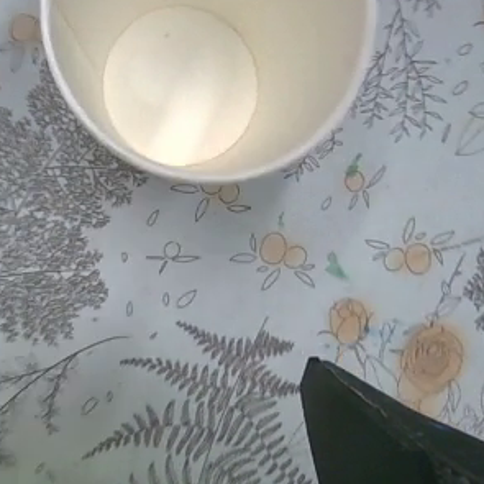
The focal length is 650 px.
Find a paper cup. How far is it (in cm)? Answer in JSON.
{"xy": [209, 20], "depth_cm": 25.5}
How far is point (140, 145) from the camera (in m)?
0.26
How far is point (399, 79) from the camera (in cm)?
26.0
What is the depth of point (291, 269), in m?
0.27
